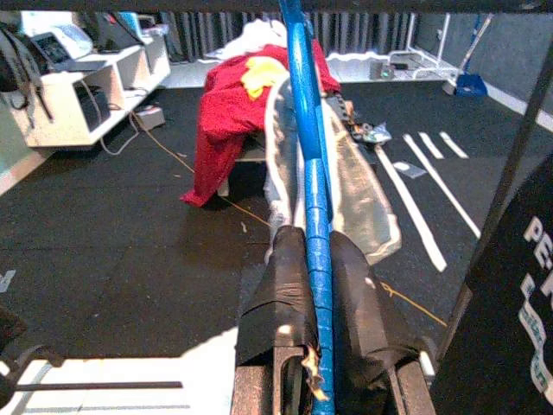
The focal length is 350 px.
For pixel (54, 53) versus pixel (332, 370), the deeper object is pixel (54, 53).
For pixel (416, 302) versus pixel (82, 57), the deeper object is pixel (82, 57).
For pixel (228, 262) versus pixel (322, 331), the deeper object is pixel (228, 262).
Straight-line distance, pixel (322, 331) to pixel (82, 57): 94.4 in.
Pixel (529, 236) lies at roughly 15.5 in from the camera.
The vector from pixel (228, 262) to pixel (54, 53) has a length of 59.9 in.
